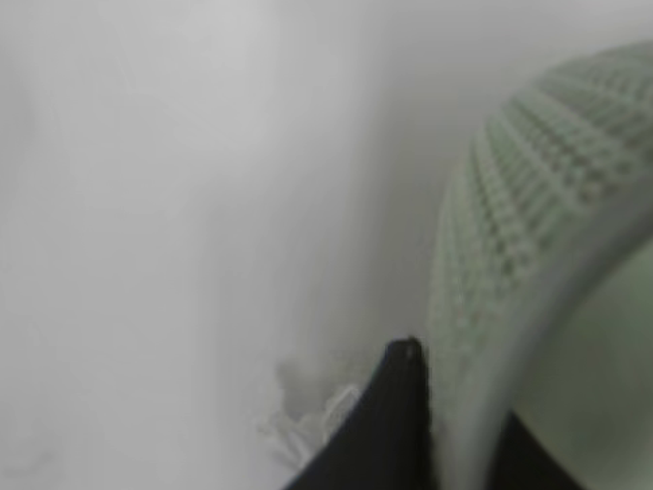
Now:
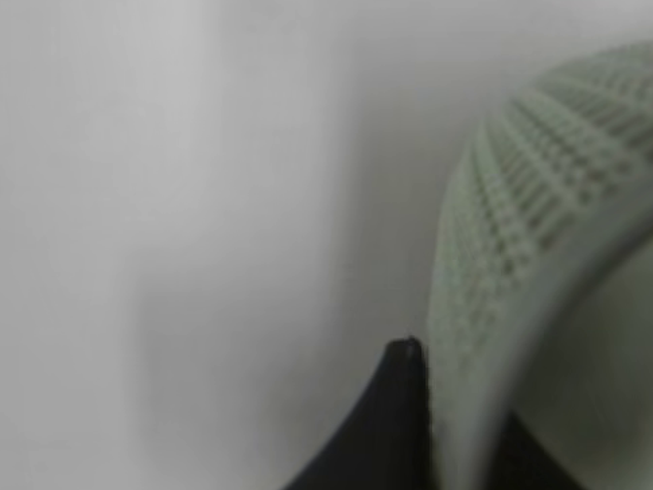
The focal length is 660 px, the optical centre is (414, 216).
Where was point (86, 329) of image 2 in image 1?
[173, 176]
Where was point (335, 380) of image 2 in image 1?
[374, 223]
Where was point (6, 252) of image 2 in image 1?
[108, 110]
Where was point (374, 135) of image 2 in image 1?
[403, 10]
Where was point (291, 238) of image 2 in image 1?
[336, 100]
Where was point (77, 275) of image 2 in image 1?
[165, 130]
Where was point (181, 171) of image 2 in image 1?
[246, 42]
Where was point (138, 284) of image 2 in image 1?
[213, 138]
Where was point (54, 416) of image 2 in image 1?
[147, 251]
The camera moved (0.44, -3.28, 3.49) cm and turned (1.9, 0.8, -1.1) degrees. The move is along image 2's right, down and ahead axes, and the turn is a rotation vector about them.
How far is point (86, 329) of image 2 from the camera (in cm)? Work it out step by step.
In image 1: (173, 176)
Lens distortion: small
Without the rotation = (173, 176) rotated by (-1.9, -0.8, 1.1) degrees = (163, 193)
Shift in y = 193 − 329 = -136 px
Pixels from centre = 193 − 216 = -23 px
Depth = (focal length × move down − pixels from centre × move ahead) / shift = (660 × (-3.28) − (-23) × 3.49) / (-136) = (-2164.8 − (-80.27)) / (-136) = -2084.53 / (-136) = 15.3 cm
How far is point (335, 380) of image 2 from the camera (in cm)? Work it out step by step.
In image 1: (374, 223)
Lens distortion: small
Without the rotation = (374, 223) rotated by (-1.9, -0.8, 1.1) degrees = (364, 244)
Shift in y = 244 − 380 = -136 px
Pixels from centre = 244 − 216 = 28 px
Depth = (focal length × move down − pixels from centre × move ahead) / shift = (660 × (-3.28) − 28 × 3.49) / (-136) = (-2164.8 − 97.72) / (-136) = -2262.52 / (-136) = 16.6 cm
